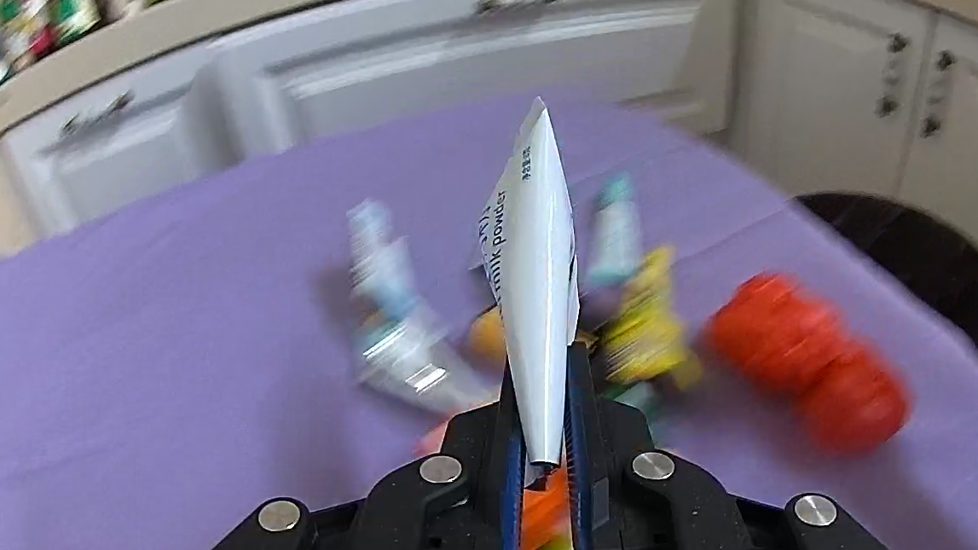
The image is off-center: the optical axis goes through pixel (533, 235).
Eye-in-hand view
1. camera frame is x right, y down, z forward. where is the flat white milk-powder sachet, in millimeters?
(-1, 5, 114)
